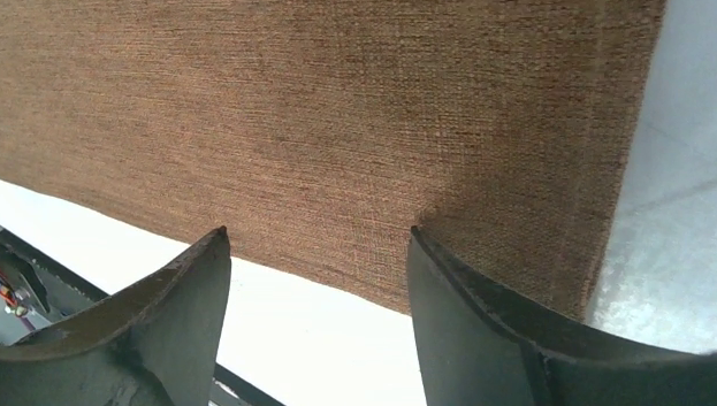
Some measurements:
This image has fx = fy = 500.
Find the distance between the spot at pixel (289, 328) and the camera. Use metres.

about 0.238 m

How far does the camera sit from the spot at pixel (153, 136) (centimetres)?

about 18.7 cm

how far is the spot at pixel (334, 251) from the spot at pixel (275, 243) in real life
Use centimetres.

about 2.8 cm

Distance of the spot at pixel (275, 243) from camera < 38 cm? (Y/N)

Y

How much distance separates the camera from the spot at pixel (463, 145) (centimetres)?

about 12.7 cm

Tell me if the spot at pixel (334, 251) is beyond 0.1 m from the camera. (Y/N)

Y

